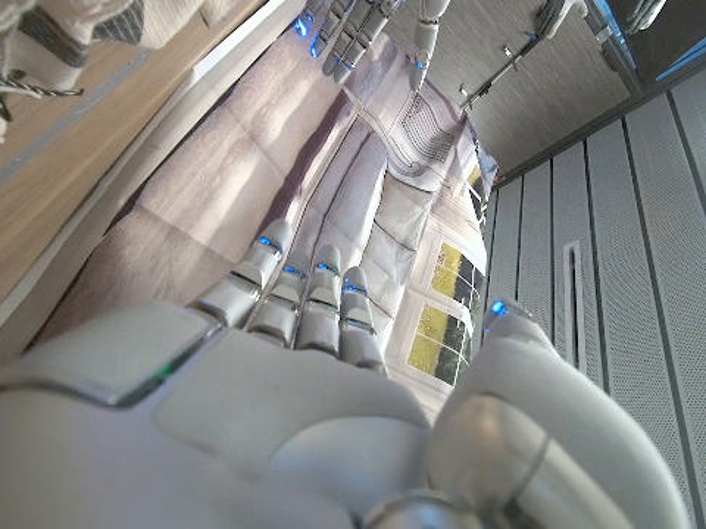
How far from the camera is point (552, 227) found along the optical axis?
1.753 metres

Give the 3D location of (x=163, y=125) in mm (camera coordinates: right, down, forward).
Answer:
(-292, -199, 526)

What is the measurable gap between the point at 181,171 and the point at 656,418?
1.472 metres

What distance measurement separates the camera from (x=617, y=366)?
46.08 inches

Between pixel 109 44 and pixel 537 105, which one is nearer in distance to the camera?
pixel 109 44

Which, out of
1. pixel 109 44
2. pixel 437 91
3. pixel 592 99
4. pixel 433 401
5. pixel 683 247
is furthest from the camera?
pixel 592 99

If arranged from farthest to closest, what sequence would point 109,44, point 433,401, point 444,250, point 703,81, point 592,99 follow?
point 592,99
point 703,81
point 444,250
point 433,401
point 109,44

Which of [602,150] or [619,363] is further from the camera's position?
[602,150]

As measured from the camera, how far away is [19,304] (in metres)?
0.429

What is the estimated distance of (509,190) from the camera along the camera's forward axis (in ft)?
7.270

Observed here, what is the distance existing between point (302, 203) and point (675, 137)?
1.843m

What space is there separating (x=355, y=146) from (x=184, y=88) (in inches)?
15.87

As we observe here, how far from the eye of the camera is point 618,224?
145.9cm

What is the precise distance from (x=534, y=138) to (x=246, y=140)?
2.058 m

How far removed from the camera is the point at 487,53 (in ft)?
5.643

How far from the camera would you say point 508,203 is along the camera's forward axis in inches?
85.03

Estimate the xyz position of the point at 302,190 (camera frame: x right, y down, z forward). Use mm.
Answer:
(-106, -145, 700)

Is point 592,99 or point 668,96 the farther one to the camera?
point 592,99

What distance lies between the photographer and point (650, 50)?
5.325 ft

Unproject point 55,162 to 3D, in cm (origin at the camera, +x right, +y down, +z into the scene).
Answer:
(-31.7, -10.0, 36.6)

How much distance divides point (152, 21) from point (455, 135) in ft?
3.238

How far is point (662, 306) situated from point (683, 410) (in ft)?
1.159

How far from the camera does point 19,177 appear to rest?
328mm
